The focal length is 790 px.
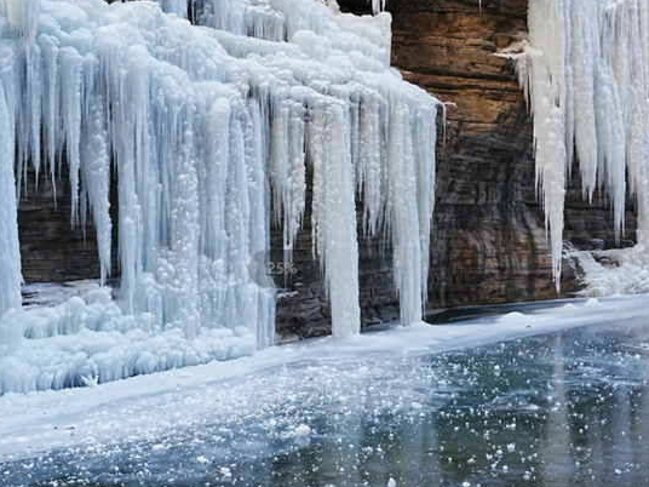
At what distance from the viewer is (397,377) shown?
9108mm

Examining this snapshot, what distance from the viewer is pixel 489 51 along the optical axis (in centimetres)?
1685

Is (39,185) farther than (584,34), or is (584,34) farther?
(584,34)

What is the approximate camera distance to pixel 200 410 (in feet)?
23.9

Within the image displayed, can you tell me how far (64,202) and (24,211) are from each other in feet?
1.58

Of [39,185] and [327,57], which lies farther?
[327,57]

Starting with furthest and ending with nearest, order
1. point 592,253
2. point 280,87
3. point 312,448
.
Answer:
point 592,253 → point 280,87 → point 312,448

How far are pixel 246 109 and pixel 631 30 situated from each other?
13.0 m

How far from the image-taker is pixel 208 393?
808cm

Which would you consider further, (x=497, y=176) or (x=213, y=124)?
(x=497, y=176)

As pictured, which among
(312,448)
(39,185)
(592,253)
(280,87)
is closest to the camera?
(312,448)

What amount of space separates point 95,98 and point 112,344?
2824 mm

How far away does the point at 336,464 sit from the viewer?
18.4ft

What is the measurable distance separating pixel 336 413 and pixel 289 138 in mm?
5408

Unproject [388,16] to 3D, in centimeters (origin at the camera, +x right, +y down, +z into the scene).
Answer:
(116, -416, 1451)

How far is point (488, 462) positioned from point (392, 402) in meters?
2.08

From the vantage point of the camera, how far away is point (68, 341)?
8.57m

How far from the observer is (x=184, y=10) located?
39.5ft

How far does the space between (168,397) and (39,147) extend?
121 inches

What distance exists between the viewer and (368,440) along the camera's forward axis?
6.28 meters

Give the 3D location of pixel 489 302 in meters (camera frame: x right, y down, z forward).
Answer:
(3.78, 1.35, 18.26)

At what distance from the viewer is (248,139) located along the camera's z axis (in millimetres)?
10823

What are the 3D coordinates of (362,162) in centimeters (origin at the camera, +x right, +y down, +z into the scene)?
(61, -129, 1270)
